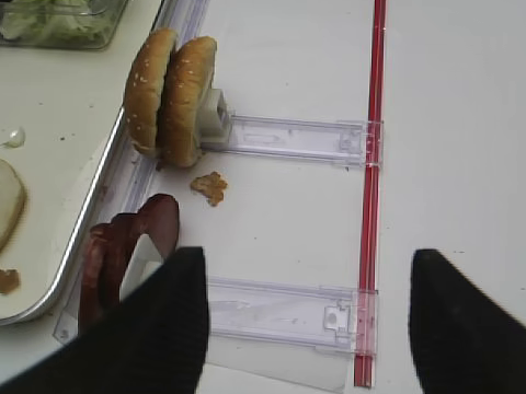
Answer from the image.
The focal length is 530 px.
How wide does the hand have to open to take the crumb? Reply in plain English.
Approximately 25 mm.
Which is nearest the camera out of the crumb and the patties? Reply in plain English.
It's the patties.
